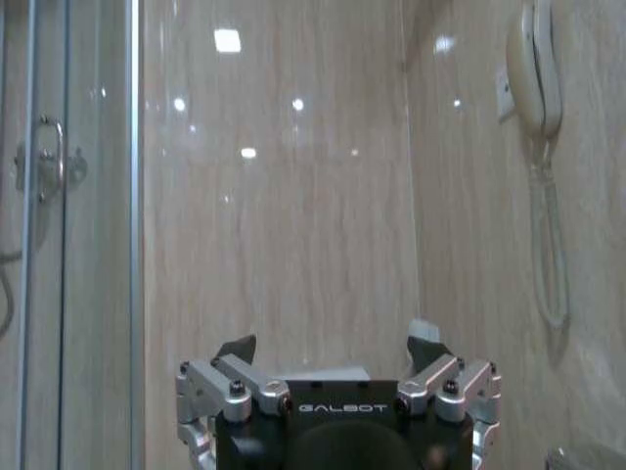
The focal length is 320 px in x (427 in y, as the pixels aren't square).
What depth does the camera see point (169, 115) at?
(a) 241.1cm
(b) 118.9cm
(b) 118.9cm

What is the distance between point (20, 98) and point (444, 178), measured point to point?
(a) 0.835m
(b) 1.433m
(b) 1.433m

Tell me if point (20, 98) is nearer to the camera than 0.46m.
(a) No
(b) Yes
(a) No

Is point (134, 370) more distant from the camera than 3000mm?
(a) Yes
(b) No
(b) No

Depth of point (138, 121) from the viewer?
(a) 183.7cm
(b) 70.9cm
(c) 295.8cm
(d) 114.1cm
(d) 114.1cm

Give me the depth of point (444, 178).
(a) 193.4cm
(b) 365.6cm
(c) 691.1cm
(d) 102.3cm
(d) 102.3cm

